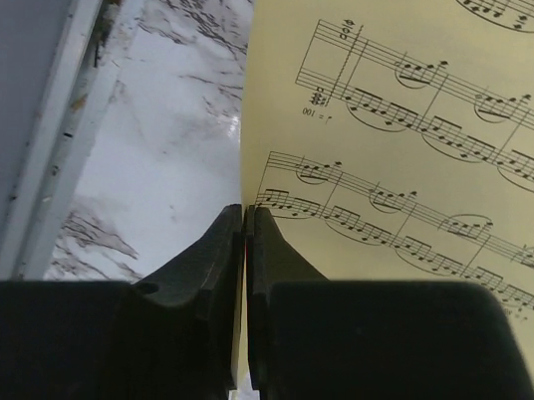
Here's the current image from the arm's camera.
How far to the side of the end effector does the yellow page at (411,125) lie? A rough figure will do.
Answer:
6 centimetres to the right
